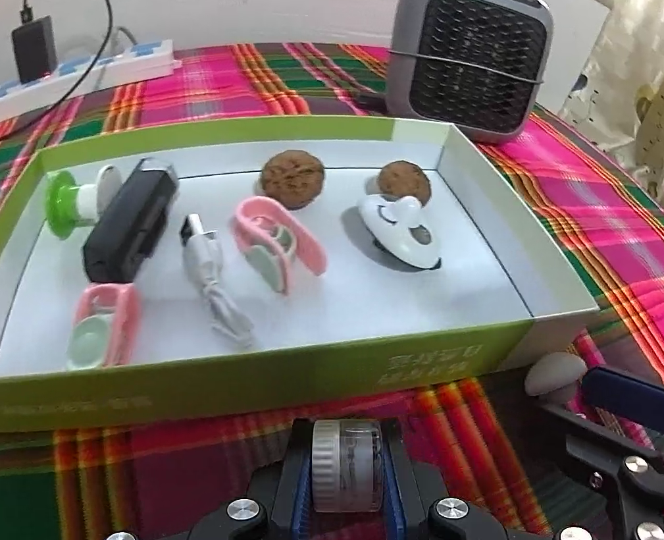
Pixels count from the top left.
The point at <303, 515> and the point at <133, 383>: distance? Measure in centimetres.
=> Somewhere around 5.9 centimetres.
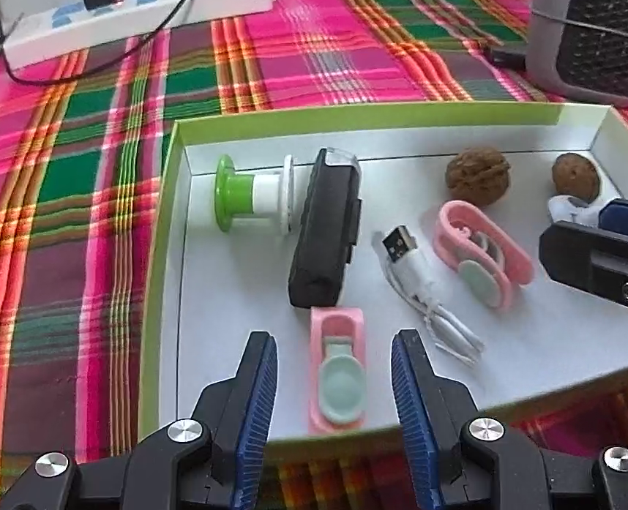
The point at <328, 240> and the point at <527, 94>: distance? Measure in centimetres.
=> Somewhere around 21.0 centimetres.
